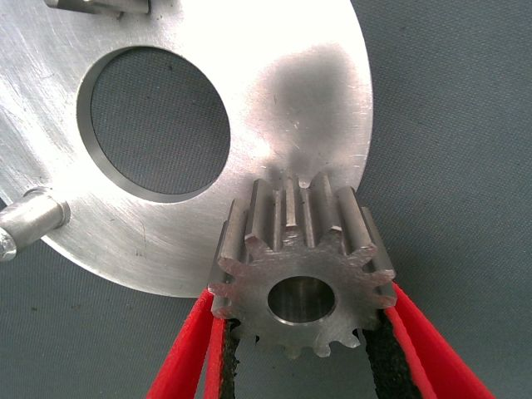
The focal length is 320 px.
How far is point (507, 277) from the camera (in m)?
0.121
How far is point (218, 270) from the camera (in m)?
0.073
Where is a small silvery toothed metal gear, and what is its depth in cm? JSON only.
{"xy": [303, 273], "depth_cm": 6.9}
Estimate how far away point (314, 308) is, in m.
0.077
